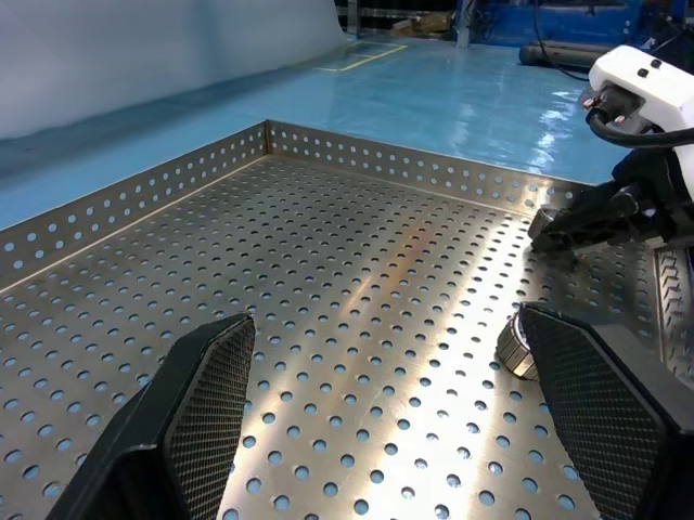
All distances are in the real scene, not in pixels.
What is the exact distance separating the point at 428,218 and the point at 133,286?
9.46 inches

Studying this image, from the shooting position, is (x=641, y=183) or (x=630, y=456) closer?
(x=630, y=456)

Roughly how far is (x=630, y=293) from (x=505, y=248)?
0.090 m

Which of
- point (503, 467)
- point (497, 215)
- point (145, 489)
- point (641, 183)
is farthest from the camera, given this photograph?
point (497, 215)

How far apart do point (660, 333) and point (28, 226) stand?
0.425 meters

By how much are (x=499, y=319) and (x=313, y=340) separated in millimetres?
118

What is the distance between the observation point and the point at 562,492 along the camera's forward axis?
0.609 feet

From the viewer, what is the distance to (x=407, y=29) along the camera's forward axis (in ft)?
4.106

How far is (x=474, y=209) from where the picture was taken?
394 millimetres

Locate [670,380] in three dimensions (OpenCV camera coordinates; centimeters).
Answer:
(5.1, 1.9, 6.7)

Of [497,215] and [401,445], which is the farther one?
[497,215]

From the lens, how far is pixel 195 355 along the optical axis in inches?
3.09

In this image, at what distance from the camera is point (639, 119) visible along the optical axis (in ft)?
0.745

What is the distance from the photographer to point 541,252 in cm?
33.3

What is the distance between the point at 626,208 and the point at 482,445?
0.540 feet

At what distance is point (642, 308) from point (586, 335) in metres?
0.255

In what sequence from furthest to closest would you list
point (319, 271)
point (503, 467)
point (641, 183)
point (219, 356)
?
point (319, 271)
point (641, 183)
point (503, 467)
point (219, 356)

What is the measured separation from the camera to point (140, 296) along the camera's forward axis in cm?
28.5

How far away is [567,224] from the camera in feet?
0.980

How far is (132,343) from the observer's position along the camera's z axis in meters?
0.248

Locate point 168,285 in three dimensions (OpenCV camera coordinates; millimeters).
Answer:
(-122, 15, 292)

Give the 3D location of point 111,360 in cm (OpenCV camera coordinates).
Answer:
(-13.2, 5.4, 23.8)

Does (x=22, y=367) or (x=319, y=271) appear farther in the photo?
(x=319, y=271)
